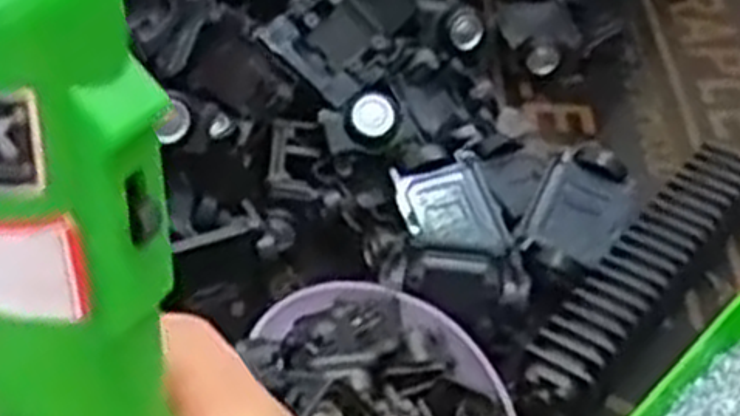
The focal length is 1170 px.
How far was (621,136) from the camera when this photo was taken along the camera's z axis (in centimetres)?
61.5

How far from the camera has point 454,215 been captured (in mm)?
504

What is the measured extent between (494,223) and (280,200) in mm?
93

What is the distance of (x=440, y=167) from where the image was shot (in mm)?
512

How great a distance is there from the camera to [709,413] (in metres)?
0.431

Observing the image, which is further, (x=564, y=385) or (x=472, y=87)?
(x=472, y=87)

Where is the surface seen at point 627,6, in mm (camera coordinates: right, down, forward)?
(150, -117, 681)

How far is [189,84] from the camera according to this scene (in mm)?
519

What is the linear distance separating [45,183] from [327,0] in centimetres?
41.1

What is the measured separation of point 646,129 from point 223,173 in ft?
0.781

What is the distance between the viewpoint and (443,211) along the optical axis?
504mm

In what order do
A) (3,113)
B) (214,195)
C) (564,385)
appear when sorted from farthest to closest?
(214,195), (564,385), (3,113)

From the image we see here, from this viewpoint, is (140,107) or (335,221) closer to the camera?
(140,107)

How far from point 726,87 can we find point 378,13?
7.82 inches

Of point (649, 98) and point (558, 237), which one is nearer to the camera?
point (558, 237)

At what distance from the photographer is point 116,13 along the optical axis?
0.187m

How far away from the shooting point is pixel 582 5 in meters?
0.646

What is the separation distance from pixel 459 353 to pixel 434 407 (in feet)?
0.117

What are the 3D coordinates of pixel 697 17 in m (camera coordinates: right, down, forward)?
(0.197, -0.114, 0.701)

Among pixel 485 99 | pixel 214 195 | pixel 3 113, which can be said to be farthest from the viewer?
pixel 485 99

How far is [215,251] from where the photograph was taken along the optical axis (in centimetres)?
49.3

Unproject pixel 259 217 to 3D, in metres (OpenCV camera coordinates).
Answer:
(-0.047, 0.004, 0.502)
